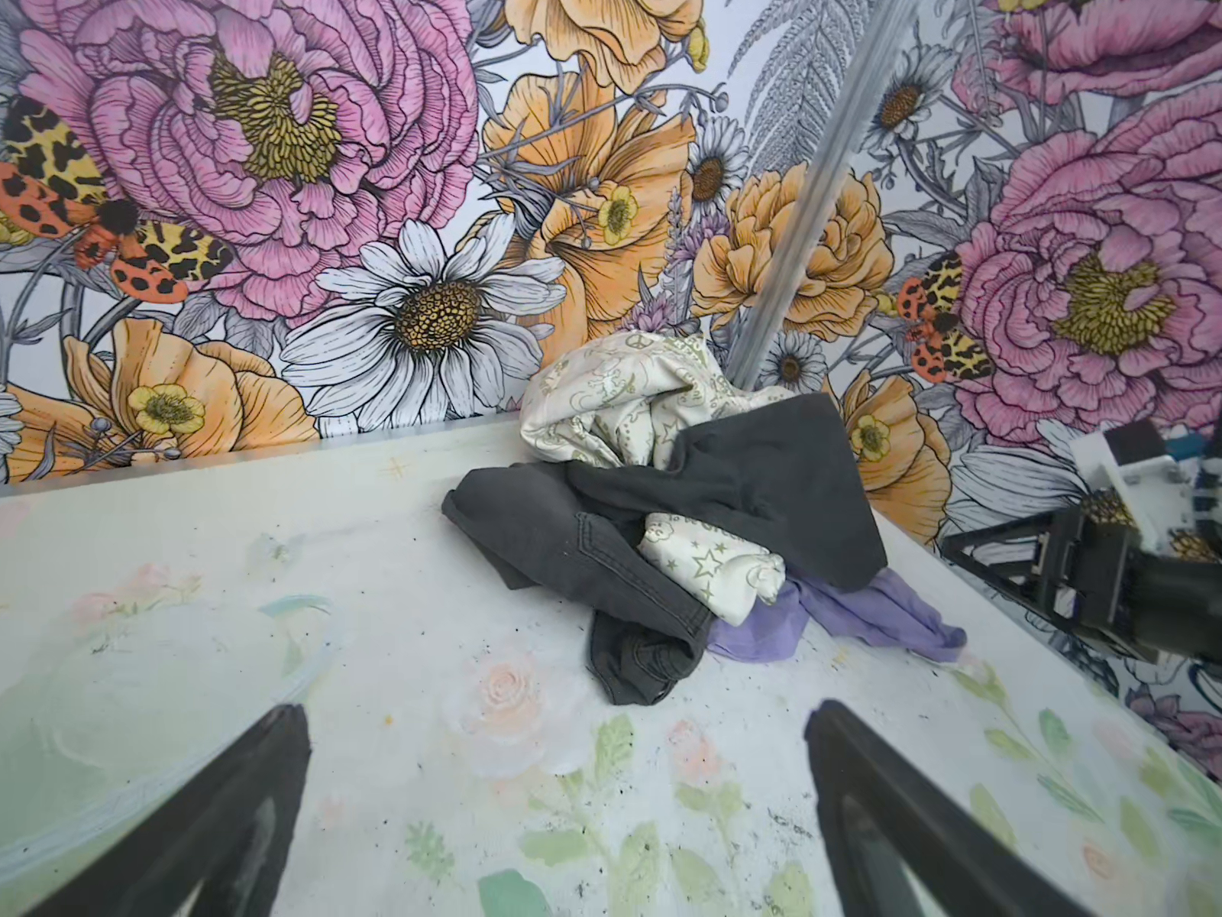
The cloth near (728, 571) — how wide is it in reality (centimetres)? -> around 5.8 centimeters
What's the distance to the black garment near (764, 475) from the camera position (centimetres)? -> around 53.5 centimeters
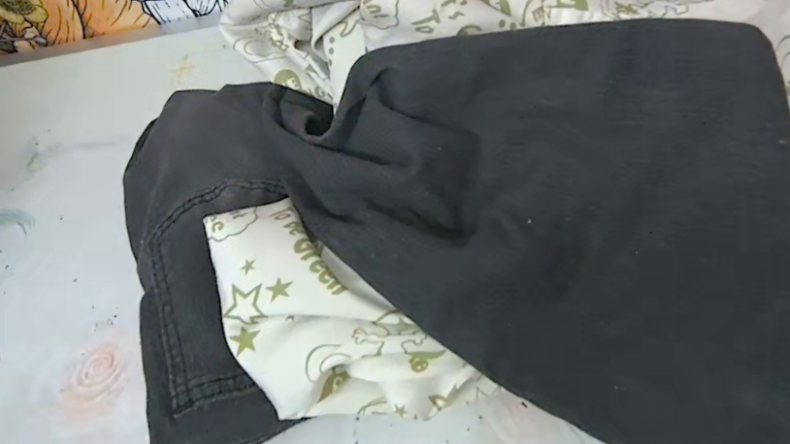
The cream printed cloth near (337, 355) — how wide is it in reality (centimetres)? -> around 6.9 centimeters
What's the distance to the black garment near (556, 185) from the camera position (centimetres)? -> around 32.4 centimeters
